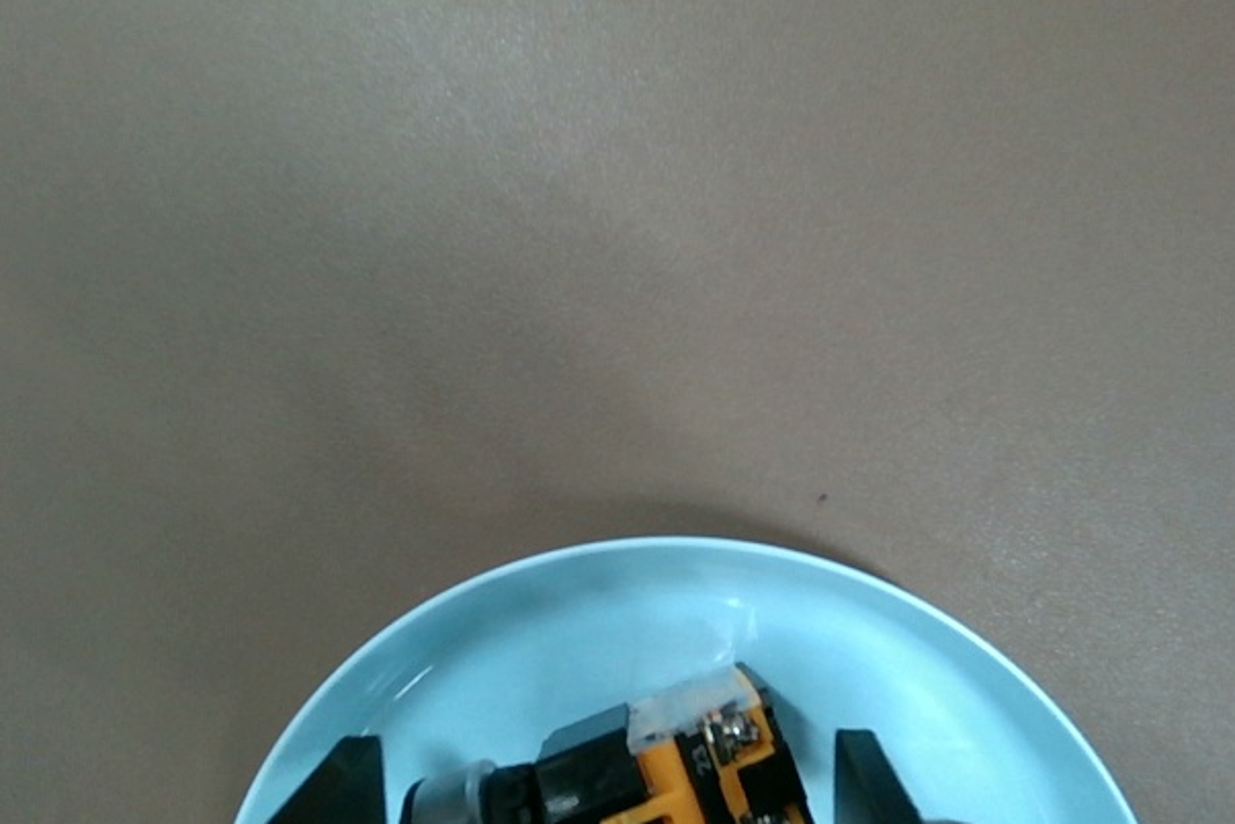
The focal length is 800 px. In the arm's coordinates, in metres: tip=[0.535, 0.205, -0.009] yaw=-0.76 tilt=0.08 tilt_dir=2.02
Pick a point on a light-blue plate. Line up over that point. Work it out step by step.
Light-blue plate: at (554, 638)
Going straight down, the gripper lands at: (611, 753)
Gap right in the image ≈ -0.012 m
Gap up in the image ≈ 0.024 m
Image right, in the arm's axes = (cos(yaw), sin(yaw)) = (cos(-0.76), sin(-0.76)) = (0.725, -0.689)
Image up, in the arm's axes = (-sin(yaw), cos(yaw)) = (0.689, 0.725)
Move = gap right * image right + gap up * image up = -0.012 * (0.725, -0.689) + 0.024 * (0.689, 0.725) = (0.008, 0.026) m
Target = tip + move = (0.535, 0.205) + (0.008, 0.026) = (0.543, 0.231) m
Length of the move = sqrt(0.008^2 + 0.026^2) = 0.027 m
Lined up to begin with (within 0.02 m)? 0.027 >= 0.02, so no
